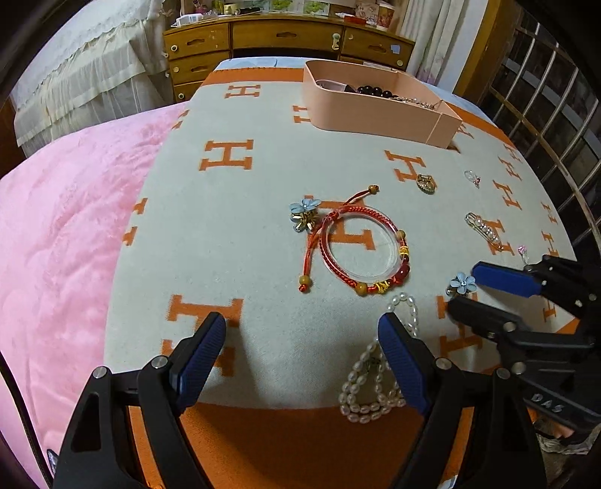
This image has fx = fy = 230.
Input: Is the spot at pixel x=272, y=173 set back farther from the camera than the spot at pixel x=381, y=334?
Output: Yep.
Input: Is the spot at pixel x=488, y=324 set back farther from the camera than the spot at pixel x=144, y=212?
Output: Nope.
Input: Is the spot at pixel x=213, y=339 set back farther from the camera than the spot at pixel x=250, y=250?
Output: Nope.
